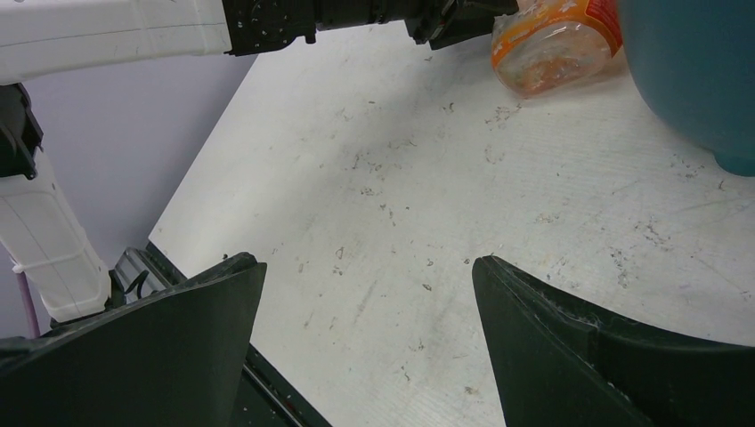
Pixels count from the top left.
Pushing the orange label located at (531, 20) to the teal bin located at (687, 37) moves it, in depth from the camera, closer
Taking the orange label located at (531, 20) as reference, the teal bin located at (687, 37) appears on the right side in the photo.
